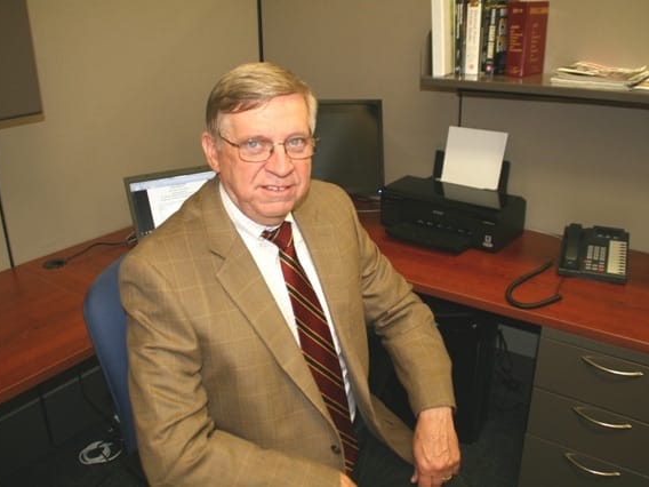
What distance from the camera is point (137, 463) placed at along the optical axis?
1211 millimetres

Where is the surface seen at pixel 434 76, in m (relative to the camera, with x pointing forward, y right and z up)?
(1.93, 0.36, 0.54)

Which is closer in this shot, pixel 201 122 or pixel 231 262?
pixel 231 262

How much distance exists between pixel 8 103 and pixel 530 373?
209 centimetres

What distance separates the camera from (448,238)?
1.99m

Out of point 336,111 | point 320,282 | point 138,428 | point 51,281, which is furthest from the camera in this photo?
point 336,111

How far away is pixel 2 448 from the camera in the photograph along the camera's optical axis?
2.00 metres

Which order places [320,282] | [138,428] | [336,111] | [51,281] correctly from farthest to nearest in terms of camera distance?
1. [336,111]
2. [51,281]
3. [320,282]
4. [138,428]

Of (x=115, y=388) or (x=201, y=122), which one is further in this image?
(x=201, y=122)

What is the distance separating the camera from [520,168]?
2141mm

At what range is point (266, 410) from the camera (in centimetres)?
116

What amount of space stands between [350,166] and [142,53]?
0.86m

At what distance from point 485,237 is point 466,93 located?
1.88 ft

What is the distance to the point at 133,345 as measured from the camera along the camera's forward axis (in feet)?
3.48

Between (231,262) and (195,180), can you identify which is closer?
(231,262)

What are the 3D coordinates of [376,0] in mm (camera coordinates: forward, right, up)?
(2251, 197, 919)

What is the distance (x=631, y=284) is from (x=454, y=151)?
0.72 metres

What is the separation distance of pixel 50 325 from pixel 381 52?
1541mm

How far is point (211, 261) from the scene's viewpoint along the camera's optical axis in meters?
1.14

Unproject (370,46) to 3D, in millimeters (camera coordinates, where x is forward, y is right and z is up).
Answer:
(2329, 181, 772)

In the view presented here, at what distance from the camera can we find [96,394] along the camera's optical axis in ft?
7.42

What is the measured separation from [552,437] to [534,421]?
64mm

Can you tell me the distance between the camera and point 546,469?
172 centimetres
